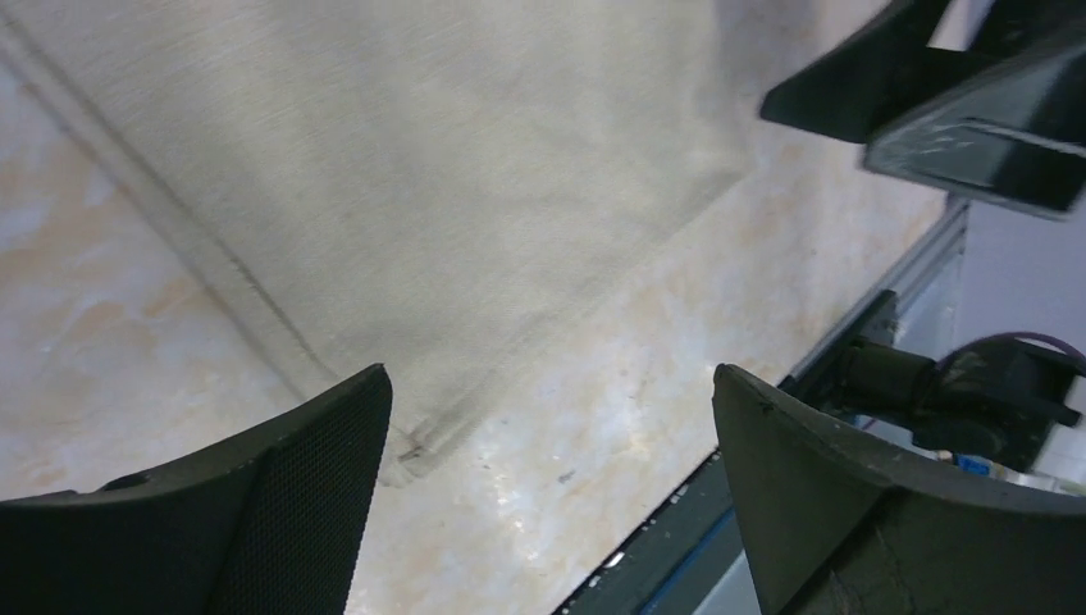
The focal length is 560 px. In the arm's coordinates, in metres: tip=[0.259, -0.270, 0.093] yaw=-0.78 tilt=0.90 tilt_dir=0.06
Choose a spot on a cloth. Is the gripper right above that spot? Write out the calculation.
Cloth: at (413, 165)
Where the gripper would land: (413, 317)
Error right in the picture ≈ 0.001 m
Error up in the picture ≈ 0.056 m
Picture right, in the arm's axes = (cos(yaw), sin(yaw)) = (cos(-0.78), sin(-0.78)) = (0.711, -0.703)
Picture up, in the arm's axes = (-sin(yaw), cos(yaw)) = (0.703, 0.711)
Move = error right × picture right + error up × picture up = 0.001 × (0.711, -0.703) + 0.056 × (0.703, 0.711) = (0.040, 0.039) m
New position = tip + move = (0.259, -0.270) + (0.040, 0.039) = (0.299, -0.231) m
Length of the move = √(0.040² + 0.039²) = 0.056 m
Lined up (within 0.02 m)? 0.056 ≥ 0.02, so no
